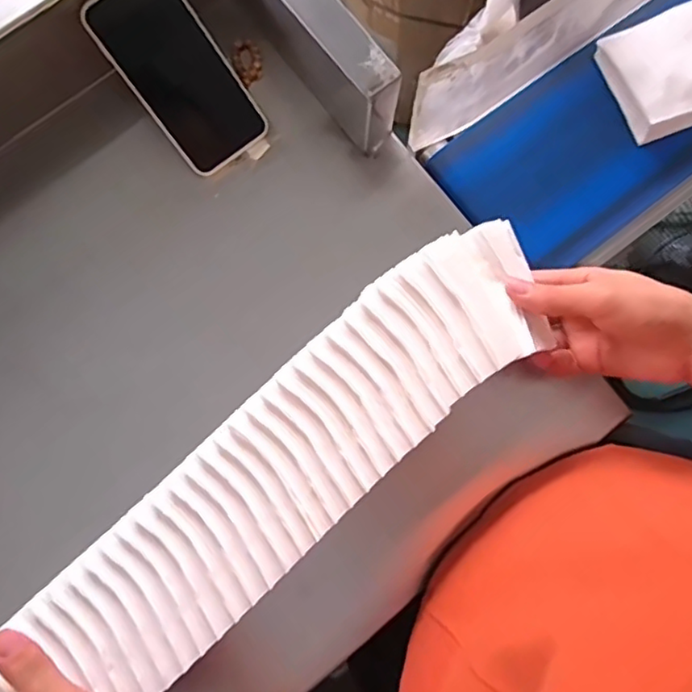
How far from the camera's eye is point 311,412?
0.411 meters

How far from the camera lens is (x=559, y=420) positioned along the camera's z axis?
0.601m

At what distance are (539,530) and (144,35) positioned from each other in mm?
450

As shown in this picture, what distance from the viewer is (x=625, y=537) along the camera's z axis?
0.315 m

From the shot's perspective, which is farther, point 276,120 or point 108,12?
point 276,120

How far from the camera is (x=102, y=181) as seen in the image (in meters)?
0.519

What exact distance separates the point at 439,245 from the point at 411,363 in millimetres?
82

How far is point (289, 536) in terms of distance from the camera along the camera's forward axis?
403 millimetres

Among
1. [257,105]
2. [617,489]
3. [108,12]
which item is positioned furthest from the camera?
[257,105]

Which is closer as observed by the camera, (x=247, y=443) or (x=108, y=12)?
(x=247, y=443)

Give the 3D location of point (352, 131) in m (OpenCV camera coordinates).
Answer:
(0.005, -0.185, 0.520)

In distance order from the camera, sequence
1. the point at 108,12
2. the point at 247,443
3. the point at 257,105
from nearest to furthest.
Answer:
the point at 247,443, the point at 108,12, the point at 257,105

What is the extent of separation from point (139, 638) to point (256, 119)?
1.275 ft

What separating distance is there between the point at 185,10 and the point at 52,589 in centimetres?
41.8

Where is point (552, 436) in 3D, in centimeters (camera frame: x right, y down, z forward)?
(19.6, 8.4, 60.3)

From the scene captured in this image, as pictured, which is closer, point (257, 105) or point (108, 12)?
point (108, 12)

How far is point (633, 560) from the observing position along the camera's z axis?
0.296 meters

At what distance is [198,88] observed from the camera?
19.52 inches

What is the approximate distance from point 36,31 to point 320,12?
0.217 m

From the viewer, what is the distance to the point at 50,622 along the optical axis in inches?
15.74

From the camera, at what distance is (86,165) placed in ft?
1.679

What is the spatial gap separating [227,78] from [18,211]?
21.0 centimetres

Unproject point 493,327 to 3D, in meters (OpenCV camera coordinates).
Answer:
(0.099, -0.013, 0.418)
